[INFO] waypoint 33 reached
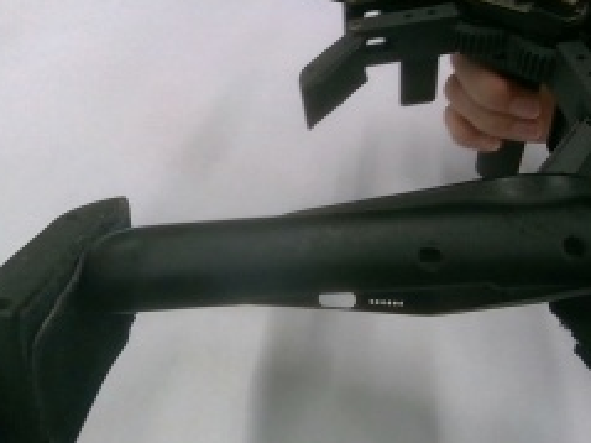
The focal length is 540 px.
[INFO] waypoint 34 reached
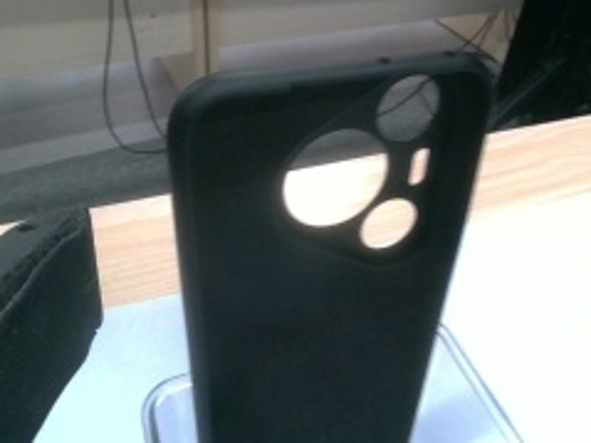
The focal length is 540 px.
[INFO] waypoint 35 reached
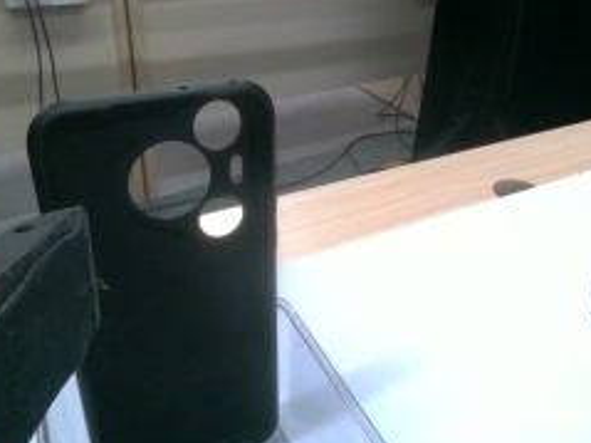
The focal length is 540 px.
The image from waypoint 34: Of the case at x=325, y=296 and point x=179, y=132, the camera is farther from the case at x=325, y=296.
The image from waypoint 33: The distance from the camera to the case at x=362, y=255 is 0.075 meters.
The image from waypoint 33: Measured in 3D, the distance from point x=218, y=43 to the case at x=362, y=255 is 0.396 meters.
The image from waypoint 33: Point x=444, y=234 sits 0.074 meters from the camera.
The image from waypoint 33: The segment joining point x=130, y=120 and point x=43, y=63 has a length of 0.091 meters.
